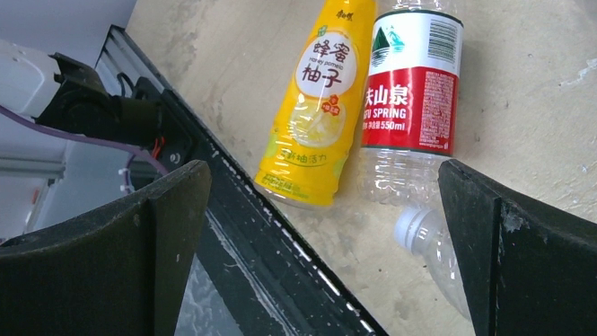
Along the horizontal axis, does the gripper sit right of the red-and-white label?
=> no
is the yellow bottle close enough for the fingertips if they can only reach 5.7 cm?
=> no
Does pushing the gripper 5 cm ahead make its fingertips overshoot the red-and-white label?
=> no
